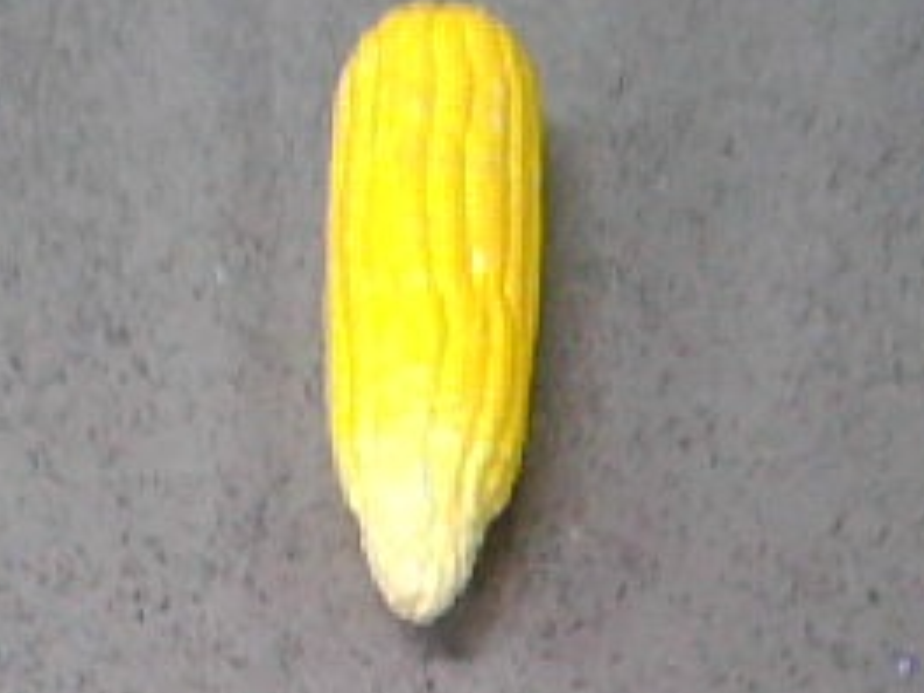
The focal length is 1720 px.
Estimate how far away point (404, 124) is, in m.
0.397
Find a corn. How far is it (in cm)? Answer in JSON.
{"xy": [439, 138], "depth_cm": 39.2}
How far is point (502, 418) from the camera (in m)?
0.355
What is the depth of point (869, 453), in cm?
38.8
